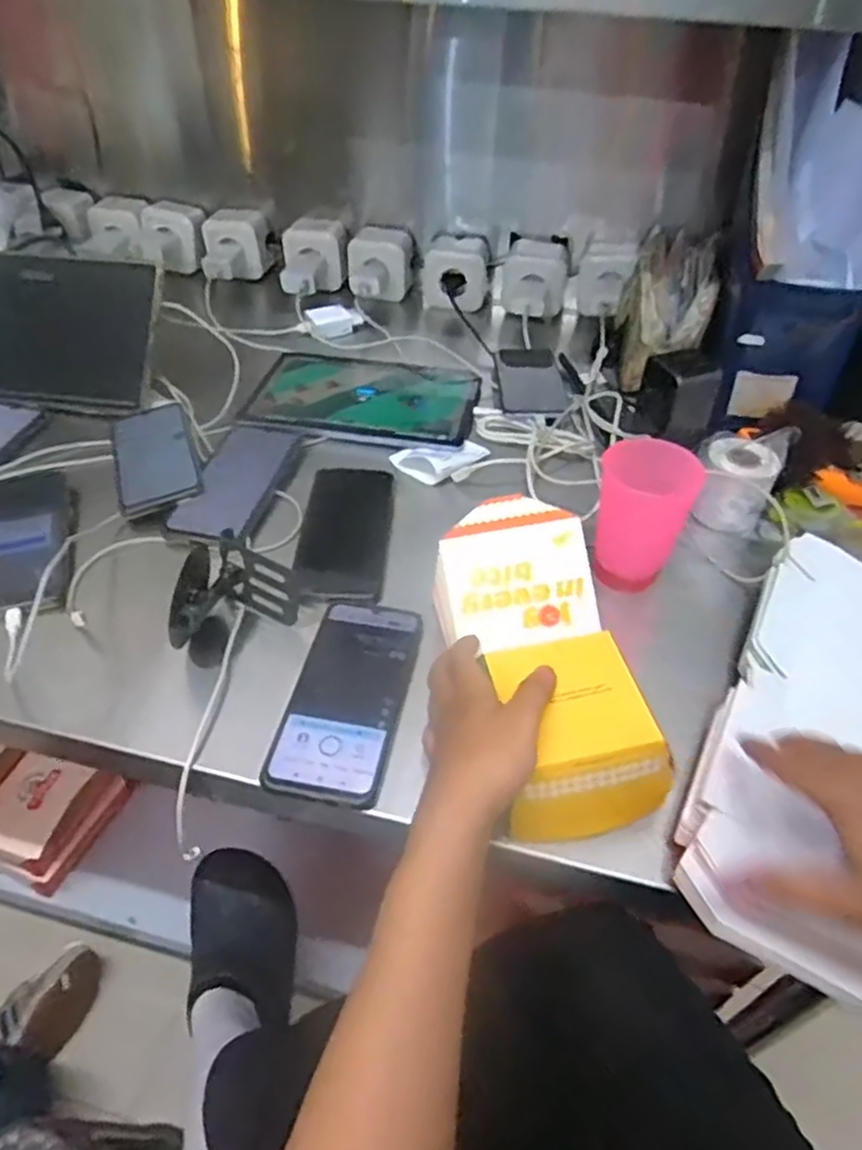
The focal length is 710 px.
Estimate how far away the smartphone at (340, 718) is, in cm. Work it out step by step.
Edges: (369, 606), (314, 799)
Actual span across the view ≈ 14.8 cm
Span in pixels = √((369 - 314)² + (799 - 606)²) = 201 px
Distance = focal length · actual span / span in pixels = 710 · 14.8 / 201 = 52.3 cm
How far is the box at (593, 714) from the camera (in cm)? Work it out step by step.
Edges: (491, 499), (604, 835)
Actual span across the view ≈ 24.8 cm
Span in pixels = √((604 - 491)² + (835 - 499)²) = 354 px
Distance = focal length · actual span / span in pixels = 710 · 24.8 / 354 = 49.7 cm
